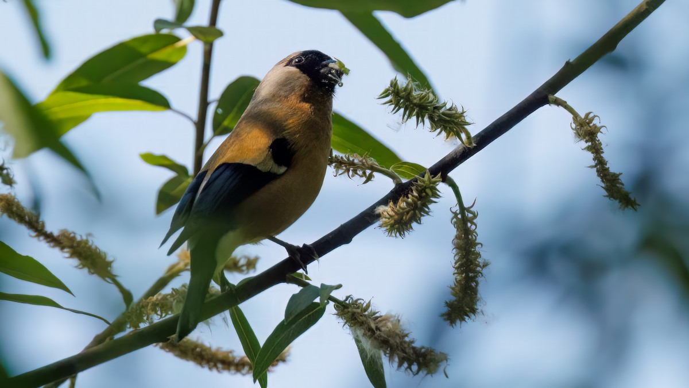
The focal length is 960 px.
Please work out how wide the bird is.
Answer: Around 0.047 m across.
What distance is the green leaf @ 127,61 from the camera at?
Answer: Close to 0.409 m.
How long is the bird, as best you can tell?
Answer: Around 0.140 m, longest side.
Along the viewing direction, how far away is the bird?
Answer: The depth is 0.412 m.
